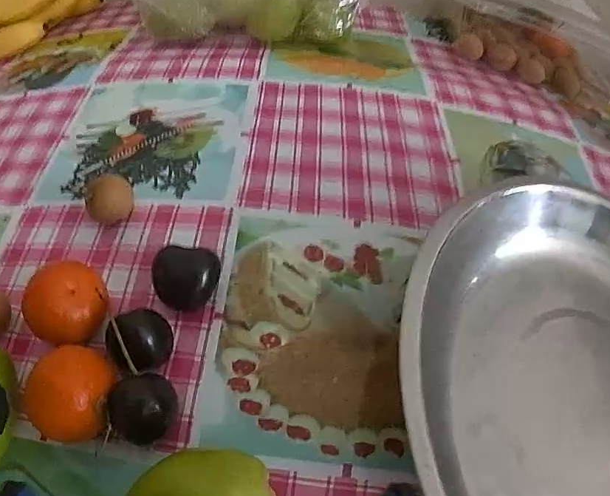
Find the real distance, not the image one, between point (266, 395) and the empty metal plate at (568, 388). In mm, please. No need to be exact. 143
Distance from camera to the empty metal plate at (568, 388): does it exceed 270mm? nope
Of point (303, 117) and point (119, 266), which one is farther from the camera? point (303, 117)
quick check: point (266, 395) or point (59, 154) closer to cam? point (266, 395)
